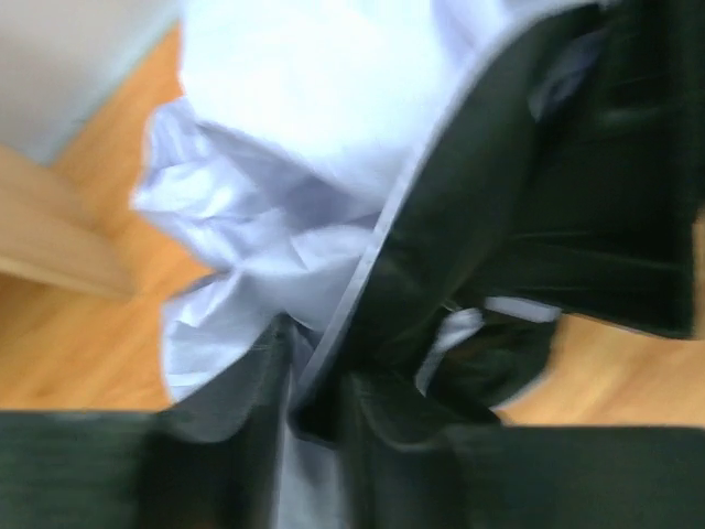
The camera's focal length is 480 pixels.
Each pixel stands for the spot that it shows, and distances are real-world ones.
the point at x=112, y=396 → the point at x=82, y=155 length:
31 cm
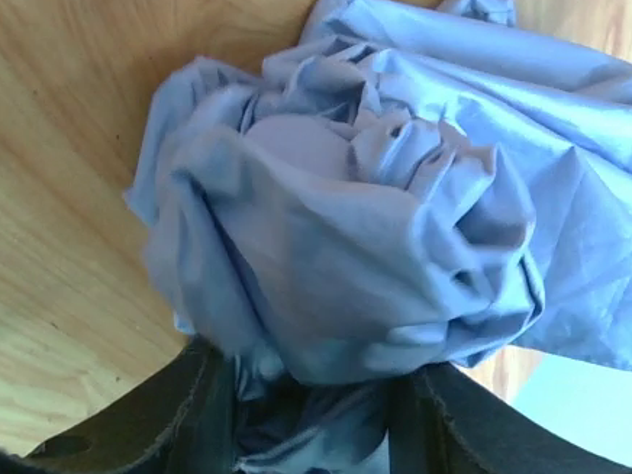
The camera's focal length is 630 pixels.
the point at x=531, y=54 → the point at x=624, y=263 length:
6 cm
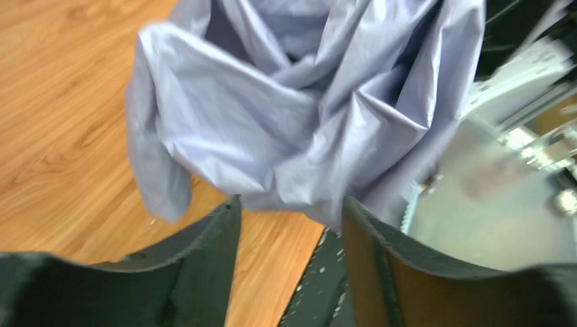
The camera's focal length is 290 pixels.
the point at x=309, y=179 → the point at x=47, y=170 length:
40 cm
